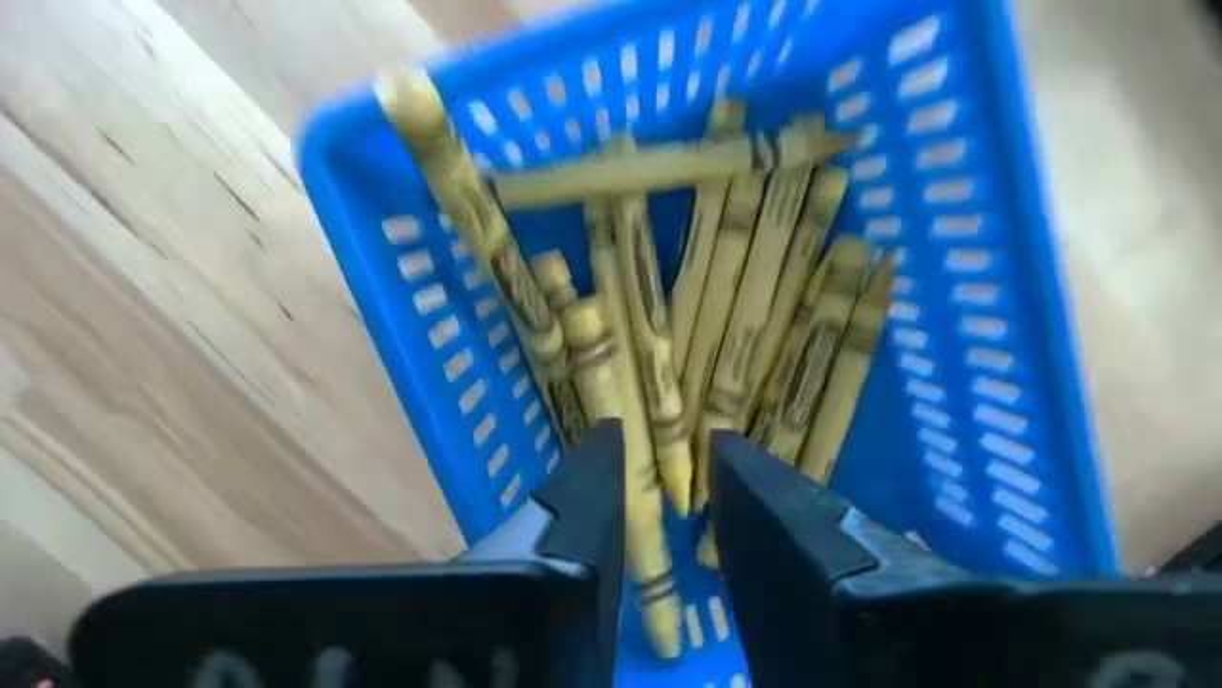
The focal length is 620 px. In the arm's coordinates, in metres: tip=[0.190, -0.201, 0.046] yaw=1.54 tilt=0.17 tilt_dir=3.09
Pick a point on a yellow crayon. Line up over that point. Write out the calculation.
Yellow crayon: at (640, 450)
Going straight down, the gripper lands at: (674, 418)
Gap right in the image ≈ -0.007 m
Gap up in the image ≈ -0.006 m
Image right, in the arm's axes = (cos(yaw), sin(yaw)) = (cos(1.54), sin(1.54)) = (0.031, 1.000)
Image up, in the arm's axes = (-sin(yaw), cos(yaw)) = (-1.000, 0.031)
Move = gap right × image right + gap up × image up = -0.007 × (0.031, 1.000) + (-0.006) × (-1.000, 0.031) = (0.006, -0.007) m
Goal = tip + move = (0.190, -0.201) + (0.006, -0.007) = (0.196, -0.208) m
Length of the move = √(0.006² + (-0.007)²) = 0.009 m
Already lined up (within 0.02 m)? 0.009 < 0.02, so yes
